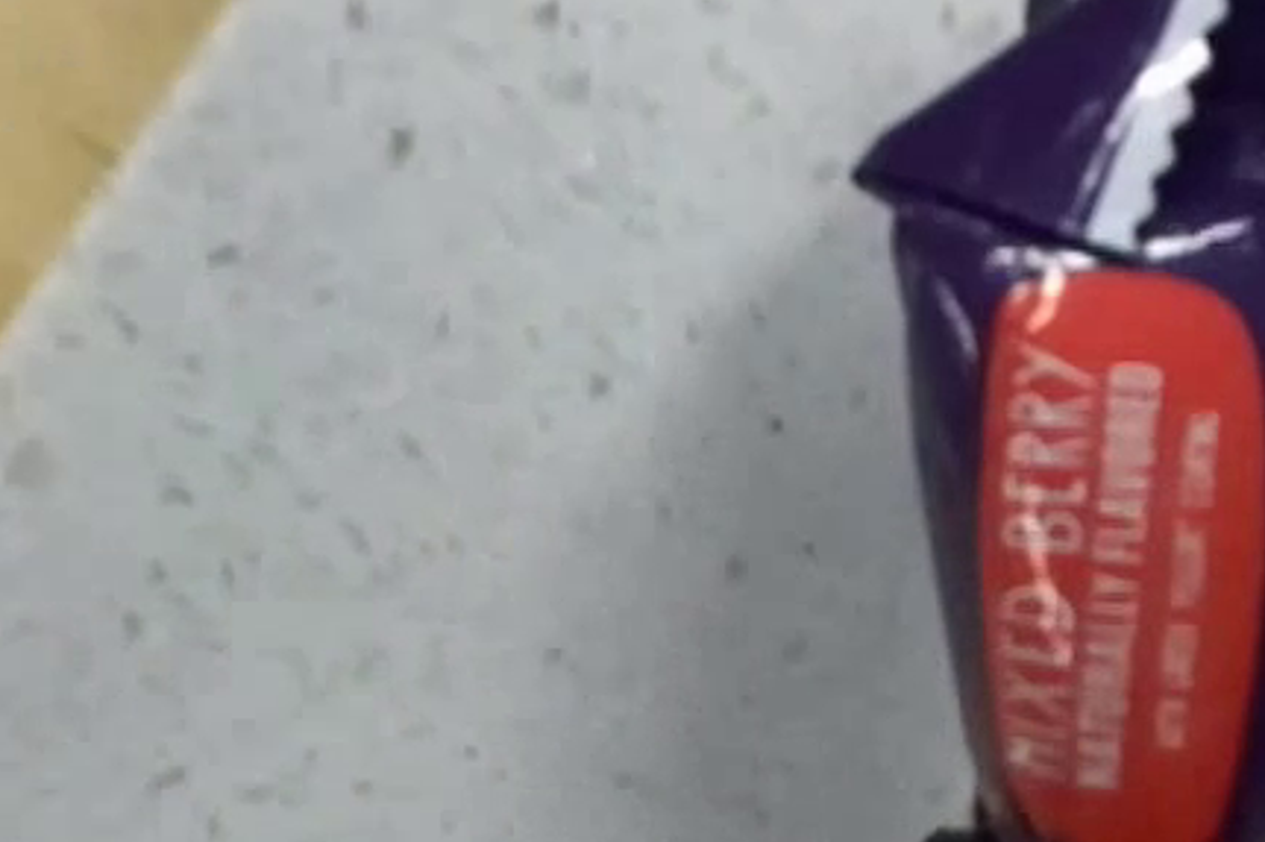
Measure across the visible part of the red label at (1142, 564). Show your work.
Physical size ≈ 1.7 cm
Edges: (981, 564), (1263, 564)
Apparent size = 1263 - 981 = 282 px
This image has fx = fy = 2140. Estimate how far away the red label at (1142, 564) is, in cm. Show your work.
Depth = focal length × physical size / apparent size = 2140 × 1.7 / 282 = 12.9 cm
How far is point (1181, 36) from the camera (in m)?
0.12
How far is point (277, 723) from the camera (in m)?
0.20
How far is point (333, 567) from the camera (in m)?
0.20
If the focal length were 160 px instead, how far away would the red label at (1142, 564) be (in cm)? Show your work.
Depth = focal length × physical size / apparent size = 160 × 1.7 / 282 = 1.0 cm
